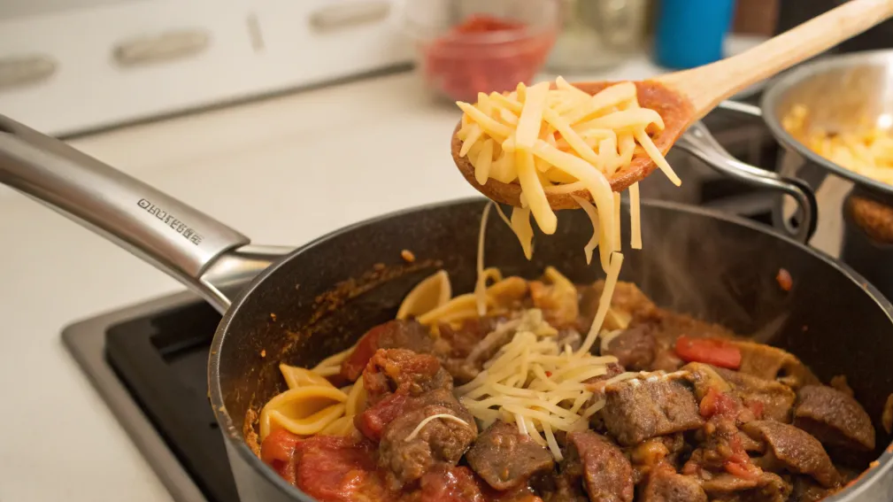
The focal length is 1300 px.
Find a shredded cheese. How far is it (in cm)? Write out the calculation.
Position in the image: (562, 152)
Edges: (462, 127), (679, 181)
Apparent size = √((679 − 462)² + (181 − 127)²) = 224 px
True size ≈ 8.6 cm
Distance from the camera = focal length × true size / apparent size = 1300 × 8.6 / 224 = 49.9 cm
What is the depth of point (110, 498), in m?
0.50
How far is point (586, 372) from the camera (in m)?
0.53
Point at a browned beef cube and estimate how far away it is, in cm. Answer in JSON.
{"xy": [602, 481], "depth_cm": 47.7}
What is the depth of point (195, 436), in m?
0.52
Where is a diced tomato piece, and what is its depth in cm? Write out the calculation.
Position in the image: (331, 467)
Edges: (296, 478), (375, 451)
Apparent size = √((375 − 296)² + (478 − 451)²) = 83 px
True size ≈ 3.2 cm
Distance from the camera = focal length × true size / apparent size = 1300 × 3.2 / 83 = 50.1 cm
